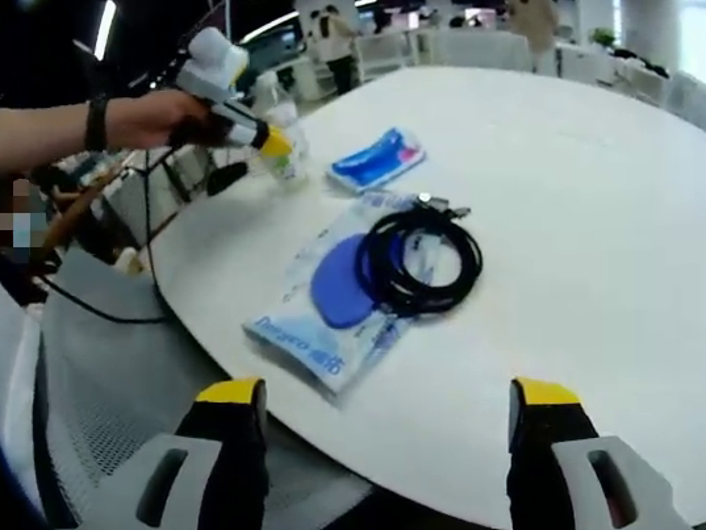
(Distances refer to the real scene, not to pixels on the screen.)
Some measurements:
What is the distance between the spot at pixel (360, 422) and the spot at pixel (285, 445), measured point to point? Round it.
6 centimetres
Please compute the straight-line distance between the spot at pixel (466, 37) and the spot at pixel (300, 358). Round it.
127 centimetres
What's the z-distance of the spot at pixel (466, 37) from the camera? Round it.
79 centimetres
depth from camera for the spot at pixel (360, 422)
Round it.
17 centimetres
